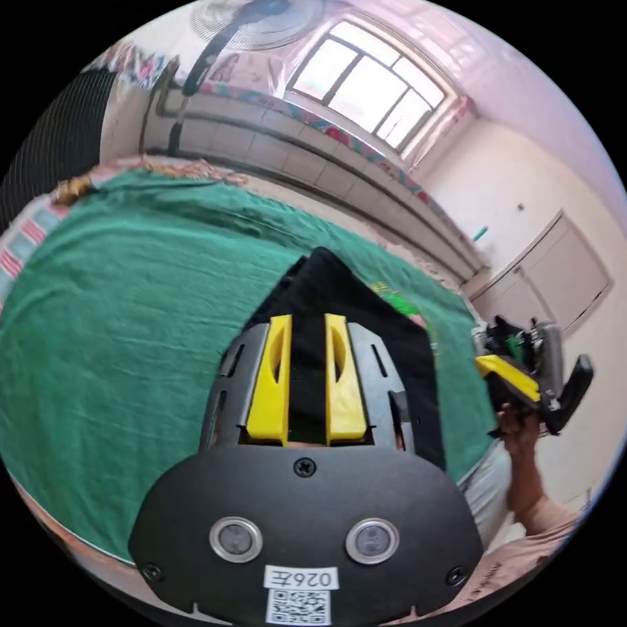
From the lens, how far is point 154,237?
278 mm

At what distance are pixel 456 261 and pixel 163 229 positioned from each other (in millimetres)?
2660

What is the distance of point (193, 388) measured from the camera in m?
0.191

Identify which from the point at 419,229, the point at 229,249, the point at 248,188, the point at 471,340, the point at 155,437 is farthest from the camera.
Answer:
the point at 419,229

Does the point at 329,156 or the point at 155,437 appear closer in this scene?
the point at 155,437

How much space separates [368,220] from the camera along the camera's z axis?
1.418 metres

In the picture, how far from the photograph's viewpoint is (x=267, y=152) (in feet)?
2.952

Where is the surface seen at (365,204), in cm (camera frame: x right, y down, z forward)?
(40.0, -83.1, 130.4)

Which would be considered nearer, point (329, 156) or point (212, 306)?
point (212, 306)

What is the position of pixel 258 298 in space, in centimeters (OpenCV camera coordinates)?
(-9.2, -2.6, 31.3)

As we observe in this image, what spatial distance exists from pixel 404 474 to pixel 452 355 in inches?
27.02

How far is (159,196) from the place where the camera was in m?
0.323

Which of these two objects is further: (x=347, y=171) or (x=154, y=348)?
(x=347, y=171)

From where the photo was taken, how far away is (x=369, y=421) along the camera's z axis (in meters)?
0.064

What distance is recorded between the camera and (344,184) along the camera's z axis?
45.36 inches

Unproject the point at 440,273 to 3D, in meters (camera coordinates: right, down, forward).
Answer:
(0.869, -0.281, 1.140)

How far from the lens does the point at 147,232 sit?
27.5 cm

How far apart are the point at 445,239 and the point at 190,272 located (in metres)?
2.200

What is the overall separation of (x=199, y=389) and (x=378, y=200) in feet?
5.161

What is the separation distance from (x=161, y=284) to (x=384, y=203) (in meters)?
1.549

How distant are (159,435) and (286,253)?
1.361 ft

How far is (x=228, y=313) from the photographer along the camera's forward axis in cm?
27.1

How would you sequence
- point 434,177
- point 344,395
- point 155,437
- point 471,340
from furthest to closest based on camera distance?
point 434,177 > point 471,340 > point 155,437 > point 344,395
